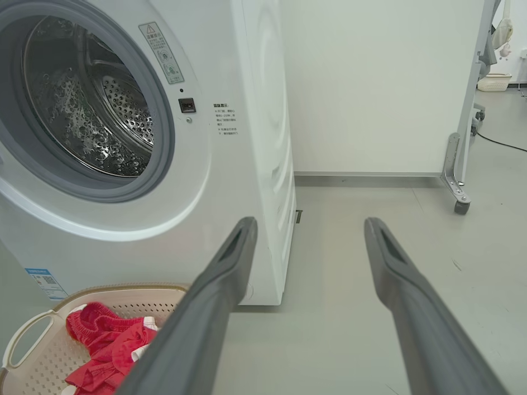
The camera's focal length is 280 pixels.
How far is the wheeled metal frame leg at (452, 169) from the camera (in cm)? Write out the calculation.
Physical size ≈ 25.8 cm
Edge pixels: (448, 140), (459, 214)
Apparent size = √((459 - 448)² + (214 - 140)²) = 75 px
Distance = focal length · physical size / apparent size = 280 · 25.8 / 75 = 96.3 cm
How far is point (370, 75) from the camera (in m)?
0.861
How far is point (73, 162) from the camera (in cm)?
52.8
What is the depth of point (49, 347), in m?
0.457
